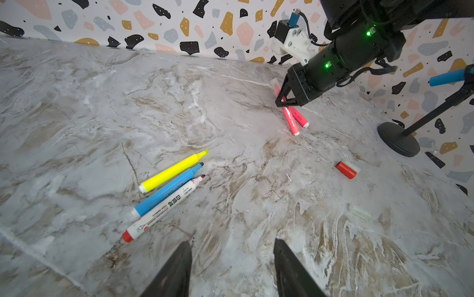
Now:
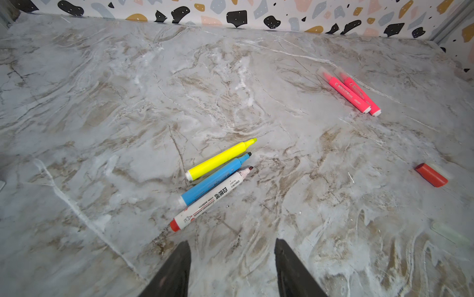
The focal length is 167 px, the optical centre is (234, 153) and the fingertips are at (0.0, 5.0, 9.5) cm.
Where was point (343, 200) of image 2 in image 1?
[282, 196]
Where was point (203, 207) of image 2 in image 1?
[156, 215]
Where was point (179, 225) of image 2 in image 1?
[132, 236]
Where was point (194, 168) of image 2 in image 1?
[148, 181]
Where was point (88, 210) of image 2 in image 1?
[25, 234]
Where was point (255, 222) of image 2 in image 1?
[208, 223]
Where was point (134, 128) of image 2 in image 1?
[82, 147]
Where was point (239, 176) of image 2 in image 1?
[191, 183]
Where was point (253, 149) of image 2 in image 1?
[206, 160]
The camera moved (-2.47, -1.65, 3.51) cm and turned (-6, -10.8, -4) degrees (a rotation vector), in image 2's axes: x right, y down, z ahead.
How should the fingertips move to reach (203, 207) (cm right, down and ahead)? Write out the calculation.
Same point in image 1: (156, 215)
Lens distortion: small
Without the rotation = (156, 215) rotated by (6, 10.8, 4) degrees = (190, 188)
Disparity in y = 188 - 207 = -19 px
Pixels from centre = 188 - 153 = 35 px
Depth = (focal length · move down - pixels from centre · move ahead) / disparity = (167 · (-1.65) - 35 · 3.51) / (-19) = (-275.55 - 122.85) / (-19) = -398.4 / (-19) = 21.0 cm
Right of the camera ≈ -3.9 cm
Down from the camera ≈ 6.3 cm
From the fingertips = (right, down, depth) - fingertips = (-3.9, 6.3, 21.0) - (0.0, 5.0, 9.5) = (-3.9, 1.3, 11.5) cm
Between the fingers? no
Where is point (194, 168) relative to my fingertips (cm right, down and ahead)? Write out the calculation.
Same point in image 1: (148, 181)
Lens distortion: small, but non-square pixels can throw off triangulation
Depth by eye ≈ 23.2 cm
Right of the camera ≈ -5.6 cm
Down from the camera ≈ 1.9 cm
From the fingertips = (right, down, depth) - fingertips = (-5.6, 1.9, 23.2) - (0.0, 5.0, 9.5) = (-5.6, -3.1, 13.7) cm
Between the fingers? no
